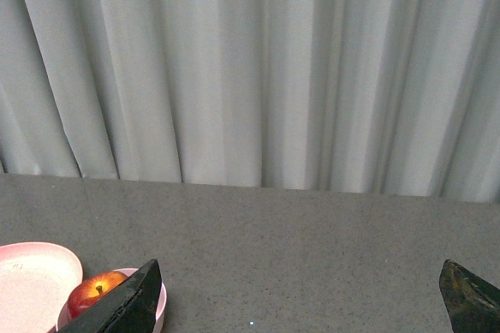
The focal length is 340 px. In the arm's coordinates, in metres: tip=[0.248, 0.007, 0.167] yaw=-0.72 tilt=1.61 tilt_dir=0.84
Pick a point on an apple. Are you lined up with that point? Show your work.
Apple: pixel (95, 288)
Going straight down, the gripper lands: below the image
Offset right in the image ~ -0.195 m
Offset up in the image ~ 0.197 m
Image right, in the arm's axes = (cos(yaw), sin(yaw)) = (cos(-0.72), sin(-0.72)) = (0.752, -0.659)
Image up, in the arm's axes = (-sin(yaw), cos(yaw)) = (0.659, 0.752)
Move = offset right * image right + offset up * image up = -0.195 * (0.752, -0.659) + 0.197 * (0.659, 0.752) = (-0.017, 0.277) m
New position = tip + move = (0.248, 0.007) + (-0.017, 0.277) = (0.231, 0.284) m
Length of the move = sqrt((-0.017)**2 + 0.277**2) = 0.278 m
Lined up (within 0.02 m)? 0.278 >= 0.02, so no
